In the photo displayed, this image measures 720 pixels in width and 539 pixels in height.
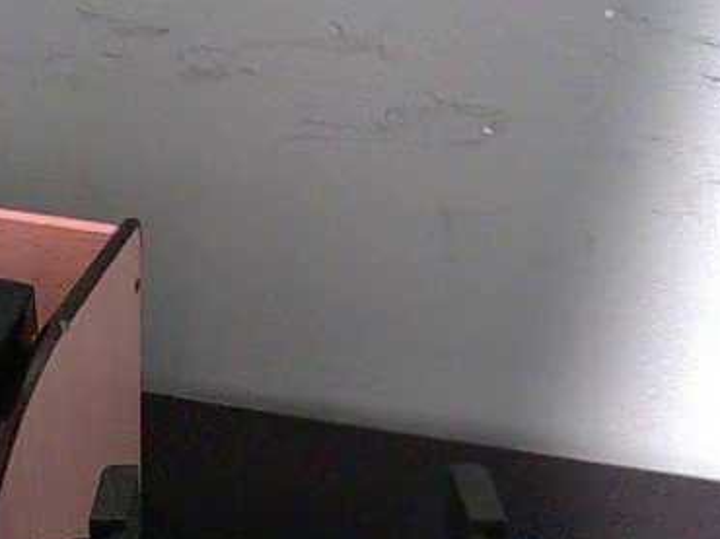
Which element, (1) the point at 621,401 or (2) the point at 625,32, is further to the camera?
(1) the point at 621,401

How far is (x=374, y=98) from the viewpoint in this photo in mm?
327

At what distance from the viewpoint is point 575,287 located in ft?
1.20

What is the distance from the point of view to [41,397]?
0.18m

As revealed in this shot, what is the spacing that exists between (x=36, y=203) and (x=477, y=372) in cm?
23.1

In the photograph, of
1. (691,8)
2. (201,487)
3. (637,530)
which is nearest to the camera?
(691,8)

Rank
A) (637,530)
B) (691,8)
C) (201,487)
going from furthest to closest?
(637,530) > (201,487) > (691,8)

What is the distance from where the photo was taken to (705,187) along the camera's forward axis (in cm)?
34.3

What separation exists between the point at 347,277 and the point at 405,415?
0.09 metres

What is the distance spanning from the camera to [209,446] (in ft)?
1.18

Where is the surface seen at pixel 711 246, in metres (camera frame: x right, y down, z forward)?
(0.151, -0.011, 0.355)

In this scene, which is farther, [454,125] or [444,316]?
[444,316]

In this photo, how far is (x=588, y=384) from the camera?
0.39m

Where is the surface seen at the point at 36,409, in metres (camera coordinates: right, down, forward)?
(-0.080, 0.035, 0.181)

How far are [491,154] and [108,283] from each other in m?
0.18

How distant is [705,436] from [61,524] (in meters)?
0.32

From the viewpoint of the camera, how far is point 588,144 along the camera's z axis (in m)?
0.34

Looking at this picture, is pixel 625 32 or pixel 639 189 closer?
pixel 625 32

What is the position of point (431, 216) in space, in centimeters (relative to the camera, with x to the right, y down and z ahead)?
(3.1, -2.4, 35.2)

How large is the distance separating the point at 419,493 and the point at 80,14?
25.8 cm

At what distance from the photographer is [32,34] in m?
0.32

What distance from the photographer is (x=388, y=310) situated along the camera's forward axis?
375mm

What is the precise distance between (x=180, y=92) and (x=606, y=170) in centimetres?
18.6
